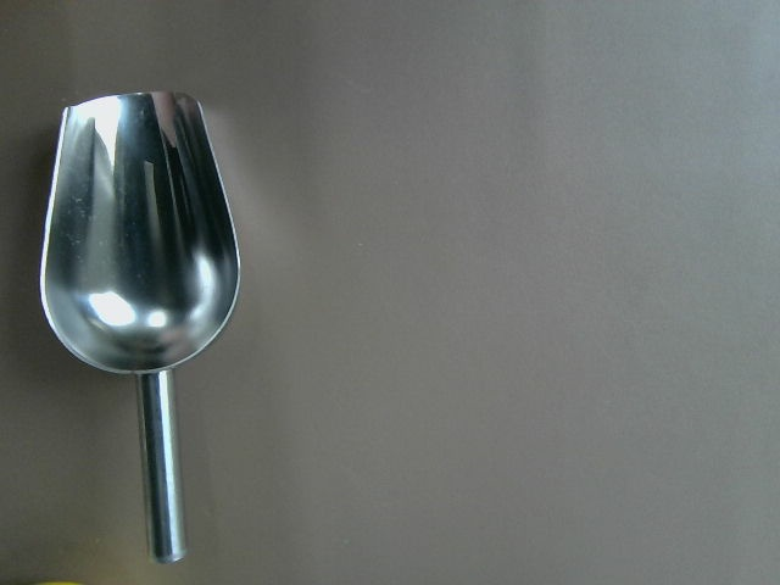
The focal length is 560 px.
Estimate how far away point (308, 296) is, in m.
0.324
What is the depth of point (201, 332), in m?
0.292
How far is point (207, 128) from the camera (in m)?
0.310
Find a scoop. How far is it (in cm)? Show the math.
Location: (140, 233)
Edge pixels: (50, 327), (224, 327)
Apparent size = 224 - 50 = 174 px
Actual size ~ 8.4 cm
Distance = focal length * actual size / apparent size = 560 * 8.4 / 174 = 27.0 cm
